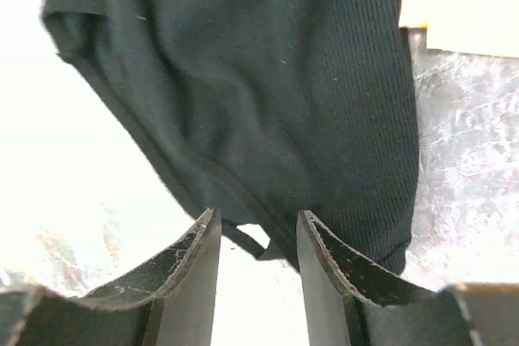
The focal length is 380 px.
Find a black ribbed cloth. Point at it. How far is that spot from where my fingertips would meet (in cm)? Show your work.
Where the fingertips would meet: at (258, 221), depth ~ 14.9 cm
Black ribbed cloth: at (249, 58), depth ~ 15.4 cm
Forward = object depth - fingertip depth = 15.4 - 14.9 = 0.5 cm
Right of the fingertips ~ -0.4 cm
Down from the fingertips ~ -6.6 cm
Total distance = sqrt(forward**2 + right**2 + down**2) = sqrt(0.5**2 + (-0.4)**2 + (-6.6)**2) = 6.6 cm
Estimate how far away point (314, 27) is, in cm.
14.6
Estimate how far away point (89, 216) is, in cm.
21.9
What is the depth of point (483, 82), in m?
0.156
